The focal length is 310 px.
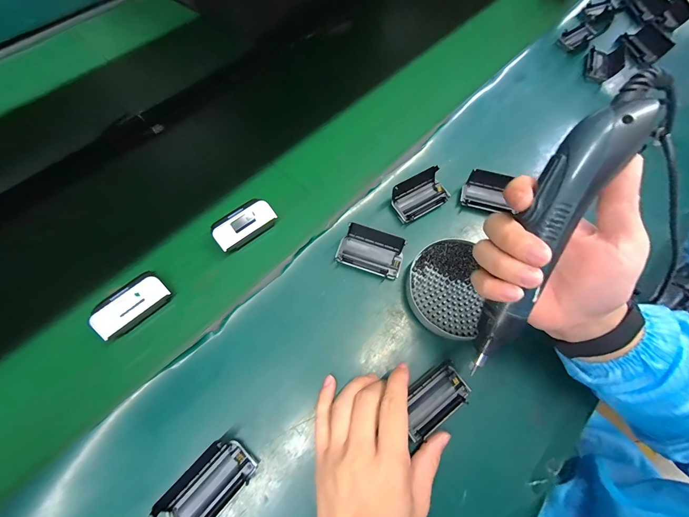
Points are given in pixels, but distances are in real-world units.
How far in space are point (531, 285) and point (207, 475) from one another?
317 mm

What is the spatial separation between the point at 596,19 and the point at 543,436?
2.346 ft

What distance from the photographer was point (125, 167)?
2.404ft

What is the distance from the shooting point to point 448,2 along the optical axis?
1.22m

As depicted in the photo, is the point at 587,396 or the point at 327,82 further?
the point at 327,82

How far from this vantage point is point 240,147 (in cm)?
85.1

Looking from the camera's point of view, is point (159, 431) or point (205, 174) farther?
point (205, 174)

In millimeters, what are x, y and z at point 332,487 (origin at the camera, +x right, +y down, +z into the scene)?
(-9, 181, 247)

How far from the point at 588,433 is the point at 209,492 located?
0.50m

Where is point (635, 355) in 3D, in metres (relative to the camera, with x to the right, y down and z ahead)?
(0.245, 0.081, 0.262)

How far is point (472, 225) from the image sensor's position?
1.302ft

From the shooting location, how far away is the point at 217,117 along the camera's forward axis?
31.98 inches

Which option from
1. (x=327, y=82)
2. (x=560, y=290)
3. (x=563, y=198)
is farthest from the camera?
(x=327, y=82)

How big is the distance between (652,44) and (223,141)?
905 mm

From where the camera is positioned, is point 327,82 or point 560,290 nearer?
point 560,290

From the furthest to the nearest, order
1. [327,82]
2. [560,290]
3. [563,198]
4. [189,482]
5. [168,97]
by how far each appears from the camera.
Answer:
1. [327,82]
2. [168,97]
3. [189,482]
4. [560,290]
5. [563,198]

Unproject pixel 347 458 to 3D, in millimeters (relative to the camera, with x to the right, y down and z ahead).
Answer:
(2, 157, 245)

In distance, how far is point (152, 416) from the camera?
0.976 feet

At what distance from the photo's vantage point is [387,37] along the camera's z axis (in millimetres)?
790

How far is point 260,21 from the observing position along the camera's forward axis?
70.8 centimetres

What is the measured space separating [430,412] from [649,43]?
71.8 cm

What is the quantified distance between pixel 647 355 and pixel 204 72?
948mm

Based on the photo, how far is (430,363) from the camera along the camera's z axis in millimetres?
335
